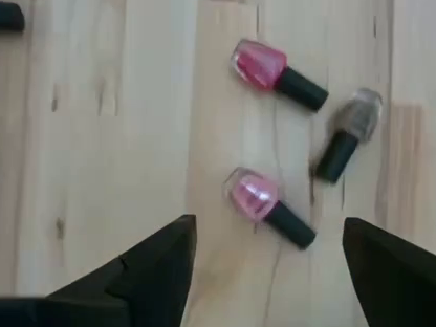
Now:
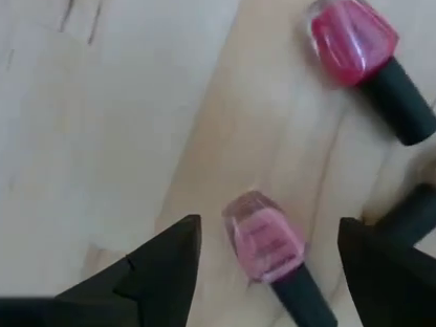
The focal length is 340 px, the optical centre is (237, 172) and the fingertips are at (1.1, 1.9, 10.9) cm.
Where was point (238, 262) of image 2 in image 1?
[239, 213]
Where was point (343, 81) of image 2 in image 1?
[264, 89]
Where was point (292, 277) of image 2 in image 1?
[275, 210]
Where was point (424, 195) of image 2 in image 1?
[340, 138]
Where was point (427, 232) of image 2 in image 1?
[347, 161]
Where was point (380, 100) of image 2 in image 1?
[291, 92]
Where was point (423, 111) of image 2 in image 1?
[316, 90]
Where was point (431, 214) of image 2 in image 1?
[346, 148]
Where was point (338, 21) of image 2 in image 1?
[248, 58]
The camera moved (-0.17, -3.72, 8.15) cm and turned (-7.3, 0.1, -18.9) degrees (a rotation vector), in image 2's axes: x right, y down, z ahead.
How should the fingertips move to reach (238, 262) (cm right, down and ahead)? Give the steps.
In image 1: (239, 213)
Lens distortion: small
Without the rotation = (239, 213) rotated by (7.3, -0.1, 18.9) degrees = (232, 169)
Shift in y = 169 − 262 = -93 px
Pixels from centre = 169 − 172 = -3 px
Depth = (focal length × move down − pixels from centre × move ahead) ÷ shift = (340 × (-3.72) − (-3) × 8.15) ÷ (-93) = (-1264.8 − (-24.45)) ÷ (-93) = -1240.35 ÷ (-93) = 13.3 cm
Right of the camera = (x − centre x) × depth ÷ focal length = (238 − 237) × 13.3 ÷ 340 = 0.0 cm
Down from the camera = (y − centre y) × depth ÷ focal length = (262 − 172) × 13.3 ÷ 340 = 3.5 cm
Offset = (right, down, depth) − fingertips = (0.0, 3.5, 13.3) − (1.1, 1.9, 10.9) = (-1.1, 1.6, 2.4) cm
Between the fingers? no
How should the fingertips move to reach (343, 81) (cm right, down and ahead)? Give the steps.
In image 1: (264, 89)
Lens distortion: small
Without the rotation = (264, 89) rotated by (7.3, -0.1, 18.9) degrees = (298, 56)
Shift in x = 298 − 343 = -45 px
Pixels from centre = 298 − 237 = 61 px
Depth = (focal length × move right − pixels from centre × move ahead) ÷ shift = (340 × (-0.17) − 61 × 8.15) ÷ (-45) = (-57.8 − 497.15) ÷ (-45) = -554.95 ÷ (-45) = 12.3 cm
Right of the camera = (x − centre x) × depth ÷ focal length = (343 − 237) × 12.3 ÷ 340 = 3.8 cm
Down from the camera = (y − centre y) × depth ÷ focal length = (81 − 172) × 12.3 ÷ 340 = -3.3 cm
Offset = (right, down, depth) − fingertips = (3.8, -3.3, 12.3) − (1.1, 1.9, 10.9) = (2.7, -5.2, 1.4) cm
Between the fingers? no
